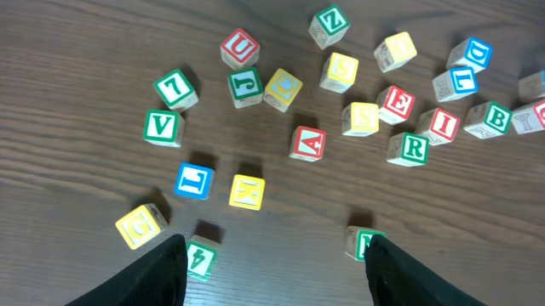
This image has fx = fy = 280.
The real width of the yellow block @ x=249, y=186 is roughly 3cm.
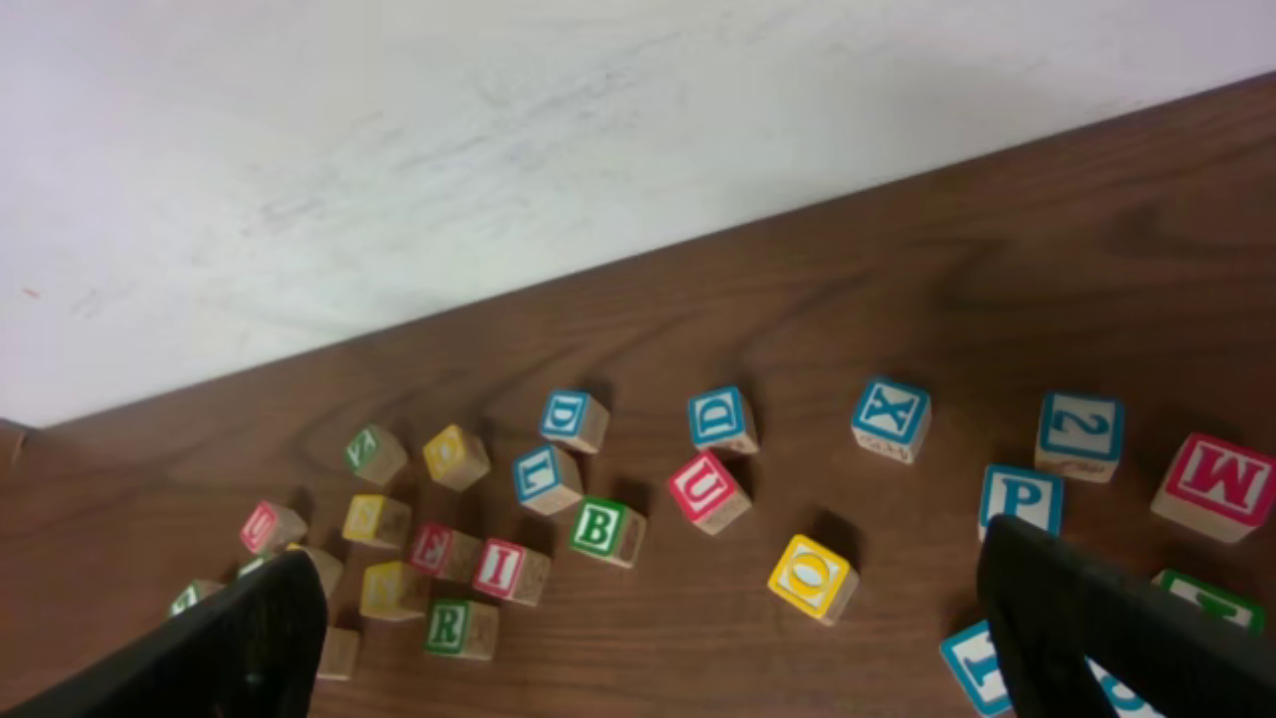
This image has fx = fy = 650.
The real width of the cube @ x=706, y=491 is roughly 3cm.
